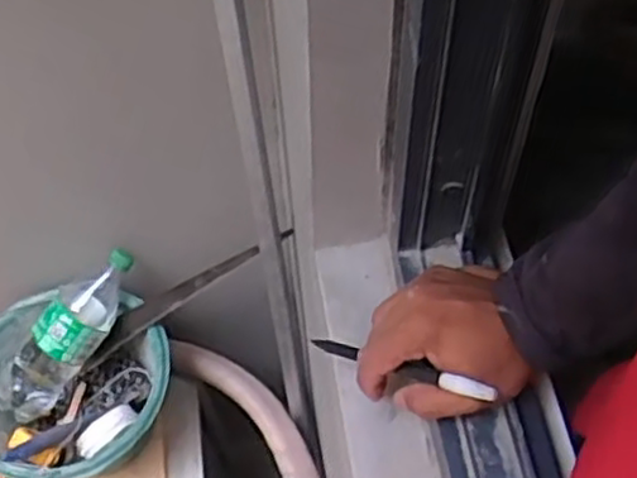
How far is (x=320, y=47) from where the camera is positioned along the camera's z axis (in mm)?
526

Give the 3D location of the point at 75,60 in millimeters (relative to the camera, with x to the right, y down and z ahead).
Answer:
(-292, -214, 1030)

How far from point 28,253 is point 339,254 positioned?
0.652 metres

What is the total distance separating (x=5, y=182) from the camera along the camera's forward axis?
1.136 m

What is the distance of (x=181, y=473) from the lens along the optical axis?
4.323ft

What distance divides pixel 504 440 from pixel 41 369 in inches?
34.26

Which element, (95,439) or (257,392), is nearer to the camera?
(95,439)

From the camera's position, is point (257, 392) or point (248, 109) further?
point (257, 392)

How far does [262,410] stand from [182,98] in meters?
0.505

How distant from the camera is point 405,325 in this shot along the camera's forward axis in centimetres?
55.7

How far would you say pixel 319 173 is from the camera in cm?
63.0

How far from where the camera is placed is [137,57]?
1030 millimetres

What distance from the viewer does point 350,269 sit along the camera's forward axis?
70.1 centimetres

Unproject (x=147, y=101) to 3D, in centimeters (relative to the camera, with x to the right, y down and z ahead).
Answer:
(-21.5, -17.2, 107.7)

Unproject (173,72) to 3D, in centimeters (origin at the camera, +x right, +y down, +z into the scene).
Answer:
(-17.7, -20.3, 104.7)

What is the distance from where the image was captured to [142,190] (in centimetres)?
116.3

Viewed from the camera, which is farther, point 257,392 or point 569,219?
point 569,219

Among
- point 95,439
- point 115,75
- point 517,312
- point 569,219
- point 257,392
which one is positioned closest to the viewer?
point 517,312

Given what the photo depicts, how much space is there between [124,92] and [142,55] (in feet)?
0.211

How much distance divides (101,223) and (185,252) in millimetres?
123

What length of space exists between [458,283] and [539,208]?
1465 millimetres

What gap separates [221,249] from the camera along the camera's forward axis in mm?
1226

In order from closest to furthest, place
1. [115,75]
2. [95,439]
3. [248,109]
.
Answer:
[248,109], [115,75], [95,439]
